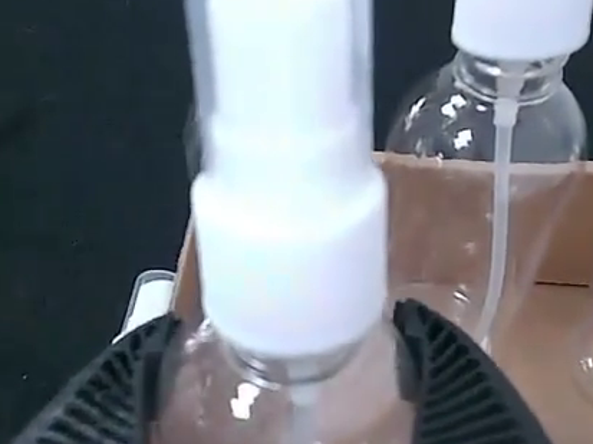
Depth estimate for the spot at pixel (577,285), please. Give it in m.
0.214 m.

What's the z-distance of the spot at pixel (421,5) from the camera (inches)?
11.9 in.

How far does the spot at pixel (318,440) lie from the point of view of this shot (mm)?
102 mm.

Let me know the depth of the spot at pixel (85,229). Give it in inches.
8.8 in.

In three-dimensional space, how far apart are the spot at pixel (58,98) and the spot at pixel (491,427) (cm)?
23.2 cm.

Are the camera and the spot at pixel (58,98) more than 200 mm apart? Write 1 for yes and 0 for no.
1

